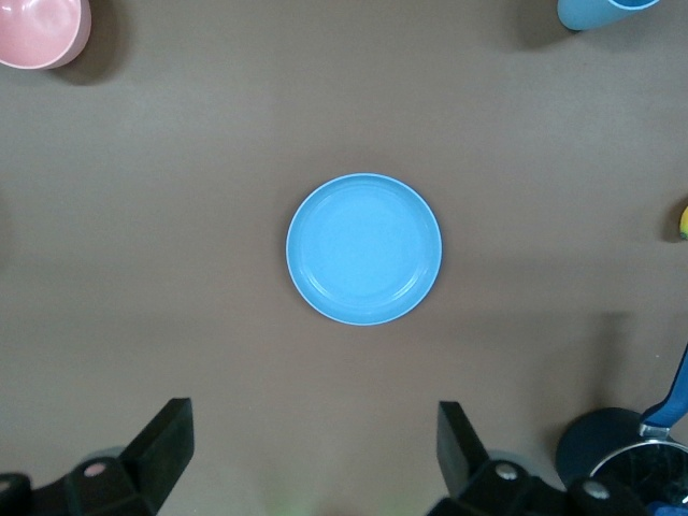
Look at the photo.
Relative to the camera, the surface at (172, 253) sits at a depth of 55.9 centimetres.
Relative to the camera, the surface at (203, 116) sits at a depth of 52.0 centimetres.
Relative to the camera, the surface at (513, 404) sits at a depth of 60.1 centimetres.
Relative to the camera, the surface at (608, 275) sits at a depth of 55.8 centimetres.
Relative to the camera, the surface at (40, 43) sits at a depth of 49.8 centimetres.
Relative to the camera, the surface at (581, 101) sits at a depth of 51.2 centimetres.
